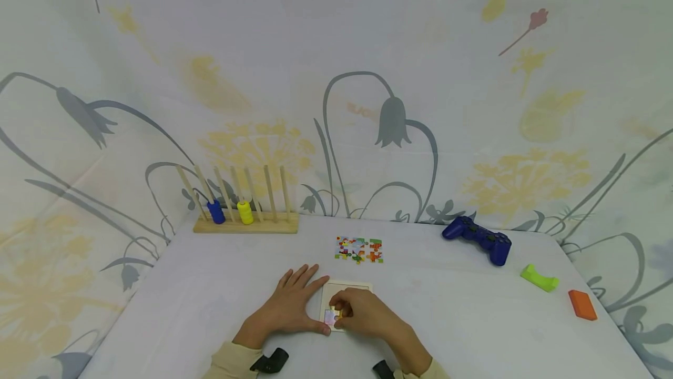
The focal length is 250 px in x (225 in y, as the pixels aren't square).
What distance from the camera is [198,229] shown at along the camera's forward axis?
0.648m

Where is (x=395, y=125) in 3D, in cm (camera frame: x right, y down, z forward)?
(11.2, -12.9, 45.8)

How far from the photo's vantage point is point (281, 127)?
49.8 centimetres

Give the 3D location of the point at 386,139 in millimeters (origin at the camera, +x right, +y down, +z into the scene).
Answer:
(101, -106, 484)

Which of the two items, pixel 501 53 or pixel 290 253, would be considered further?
pixel 290 253

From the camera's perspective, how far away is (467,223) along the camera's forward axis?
0.651 m

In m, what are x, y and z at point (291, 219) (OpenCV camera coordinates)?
(-0.112, 0.086, 0.672)

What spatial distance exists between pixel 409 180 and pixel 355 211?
0.174 metres

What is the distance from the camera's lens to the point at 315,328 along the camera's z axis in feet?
1.569

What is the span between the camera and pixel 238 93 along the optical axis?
42.1 centimetres

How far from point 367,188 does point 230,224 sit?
368 millimetres

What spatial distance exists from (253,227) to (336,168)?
0.286 meters

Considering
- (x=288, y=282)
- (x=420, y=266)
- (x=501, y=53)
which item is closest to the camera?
(x=501, y=53)

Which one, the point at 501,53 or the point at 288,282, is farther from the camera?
the point at 288,282

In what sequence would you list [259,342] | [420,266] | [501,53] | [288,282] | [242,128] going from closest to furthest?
1. [501,53]
2. [259,342]
3. [242,128]
4. [288,282]
5. [420,266]

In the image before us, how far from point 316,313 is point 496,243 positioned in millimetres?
456

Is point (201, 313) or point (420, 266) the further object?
point (420, 266)

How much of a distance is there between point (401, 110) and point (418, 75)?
0.065 meters

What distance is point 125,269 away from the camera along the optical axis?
488 millimetres

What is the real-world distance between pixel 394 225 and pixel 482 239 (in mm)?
213

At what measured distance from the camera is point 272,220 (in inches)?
26.32

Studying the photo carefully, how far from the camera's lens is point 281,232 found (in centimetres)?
66.7

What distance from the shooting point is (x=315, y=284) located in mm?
547
